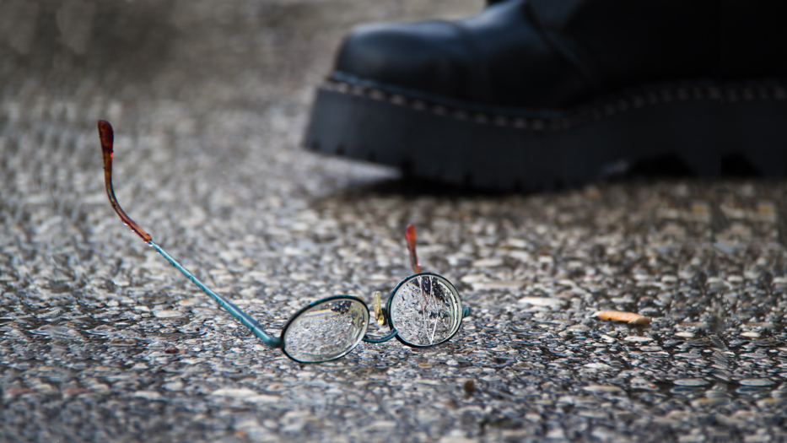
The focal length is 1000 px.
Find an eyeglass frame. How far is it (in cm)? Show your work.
Pixel: (242, 315)
Endpoints: (110, 203), (442, 343)
Size in pixels = √((442 - 110)² + (343 - 203)²) = 360 px
Physical size ≈ 17.0 cm
Distance = focal length · physical size / size in pixels = 1000 · 17.0 / 360 = 47.2 cm
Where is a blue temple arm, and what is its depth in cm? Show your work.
Pixel: (223, 302)
Endpoints: (148, 241), (282, 346)
Size in pixels = √((282 - 148)² + (346 - 241)²) = 170 px
Physical size ≈ 7.8 cm
Distance = focal length · physical size / size in pixels = 1000 · 7.8 / 170 = 45.9 cm
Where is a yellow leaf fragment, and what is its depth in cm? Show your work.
Pixel: (623, 317)
Endpoints: (593, 314), (649, 321)
Size in pixels = √((649 - 593)² + (321 - 314)²) = 56 px
Physical size ≈ 3.1 cm
Distance = focal length · physical size / size in pixels = 1000 · 3.1 / 56 = 55.4 cm
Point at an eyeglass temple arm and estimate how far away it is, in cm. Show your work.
Pixel: (146, 236)
Endpoints: (99, 121), (271, 346)
Size in pixels = √((271 - 99)² + (346 - 121)²) = 283 px
Physical size ≈ 13.2 cm
Distance = focal length · physical size / size in pixels = 1000 · 13.2 / 283 = 46.6 cm
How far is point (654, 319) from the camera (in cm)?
55.0
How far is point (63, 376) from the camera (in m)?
0.466
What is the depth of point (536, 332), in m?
0.534
